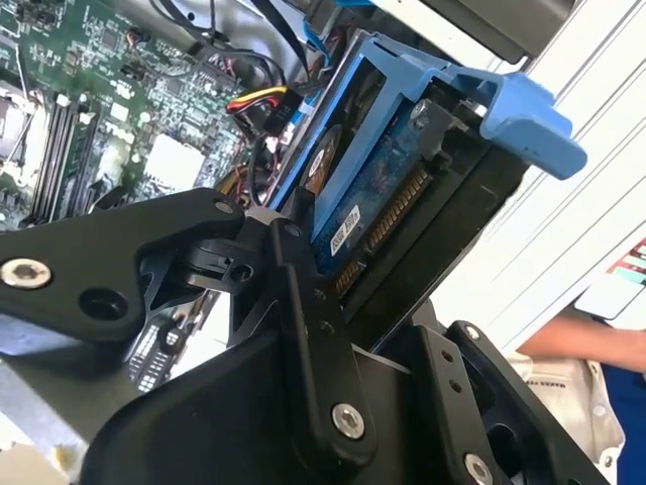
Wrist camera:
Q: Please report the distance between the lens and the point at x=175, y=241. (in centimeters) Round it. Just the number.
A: 9
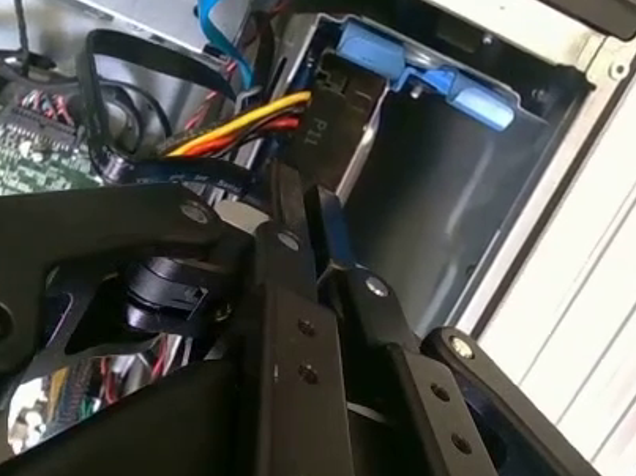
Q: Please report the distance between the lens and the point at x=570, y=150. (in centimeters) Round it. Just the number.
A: 16
